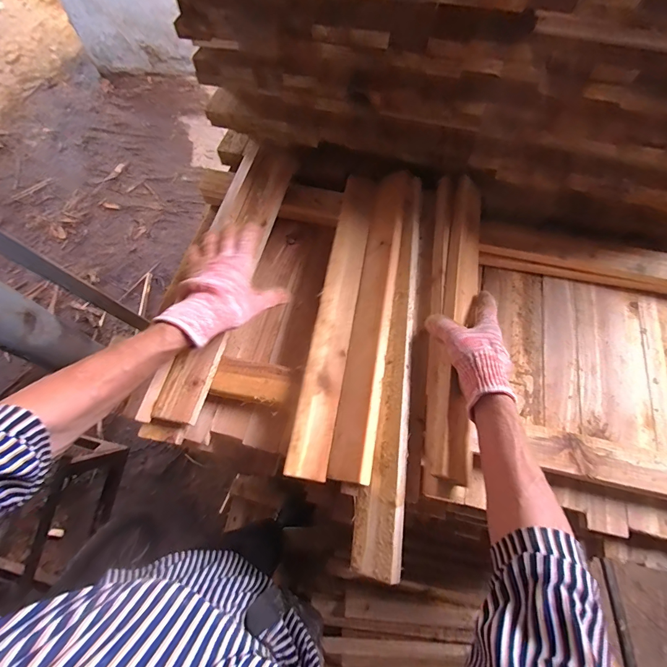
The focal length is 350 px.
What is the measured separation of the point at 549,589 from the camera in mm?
263

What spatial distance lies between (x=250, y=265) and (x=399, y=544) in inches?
14.23

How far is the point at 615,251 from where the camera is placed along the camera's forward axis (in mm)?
598

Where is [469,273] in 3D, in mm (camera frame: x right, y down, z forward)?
(205, -91, 531)

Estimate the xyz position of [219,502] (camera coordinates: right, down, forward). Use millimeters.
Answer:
(-614, 910, 1901)

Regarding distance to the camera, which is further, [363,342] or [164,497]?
[164,497]

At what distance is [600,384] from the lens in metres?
0.536

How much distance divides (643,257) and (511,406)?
45.1cm

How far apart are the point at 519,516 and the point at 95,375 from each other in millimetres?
406

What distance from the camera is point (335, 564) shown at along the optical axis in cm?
90.3

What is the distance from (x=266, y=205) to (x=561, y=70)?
1.464 ft

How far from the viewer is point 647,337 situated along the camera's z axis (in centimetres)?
57.3

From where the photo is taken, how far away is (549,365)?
1.800ft

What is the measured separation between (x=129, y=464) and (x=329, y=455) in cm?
204.9

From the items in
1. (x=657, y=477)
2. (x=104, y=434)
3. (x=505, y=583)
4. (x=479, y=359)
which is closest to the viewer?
(x=505, y=583)

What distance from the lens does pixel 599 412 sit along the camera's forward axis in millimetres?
520

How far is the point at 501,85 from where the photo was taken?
49.1 cm

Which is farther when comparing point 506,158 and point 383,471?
point 506,158

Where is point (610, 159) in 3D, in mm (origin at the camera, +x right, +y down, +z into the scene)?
(429, -270, 547)

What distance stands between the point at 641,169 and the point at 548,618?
62.5 cm

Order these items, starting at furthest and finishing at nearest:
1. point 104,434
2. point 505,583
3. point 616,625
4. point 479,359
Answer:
1. point 104,434
2. point 616,625
3. point 479,359
4. point 505,583

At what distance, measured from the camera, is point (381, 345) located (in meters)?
0.472

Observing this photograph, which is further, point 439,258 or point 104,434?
point 104,434
